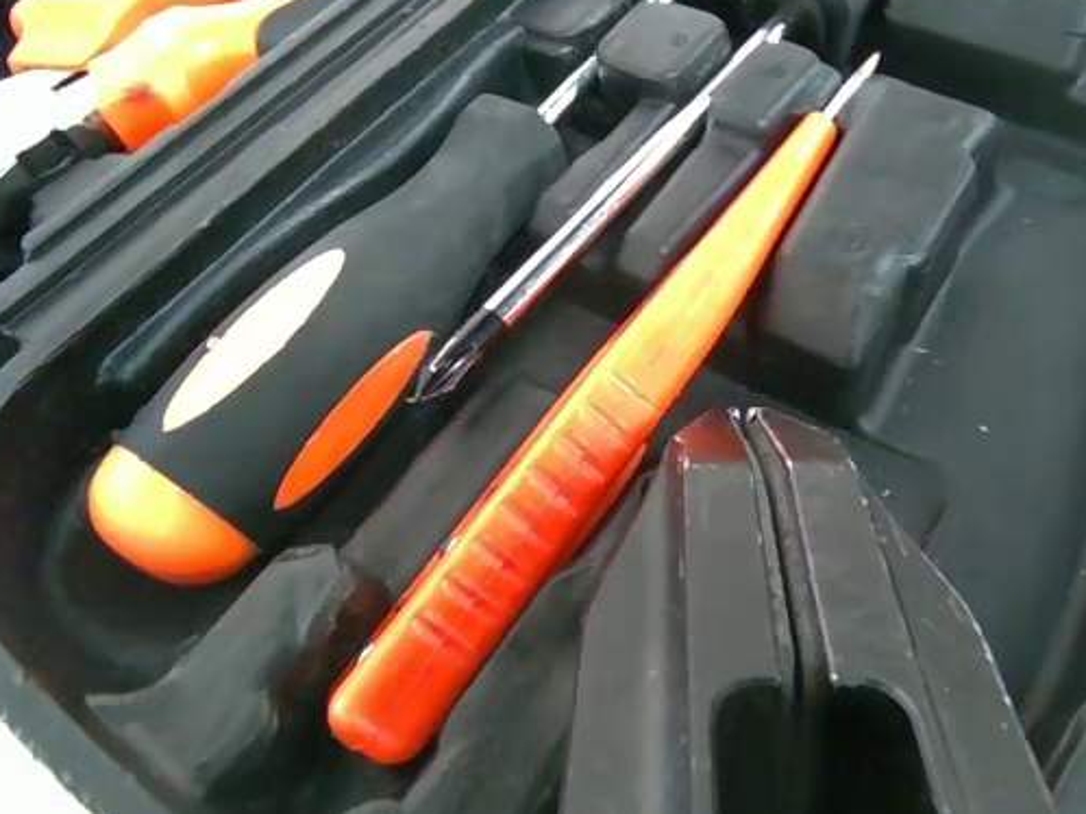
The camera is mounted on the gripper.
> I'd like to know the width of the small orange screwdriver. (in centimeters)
1.2cm
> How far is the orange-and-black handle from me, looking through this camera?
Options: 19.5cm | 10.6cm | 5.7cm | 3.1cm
10.6cm
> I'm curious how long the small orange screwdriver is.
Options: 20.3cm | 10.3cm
10.3cm
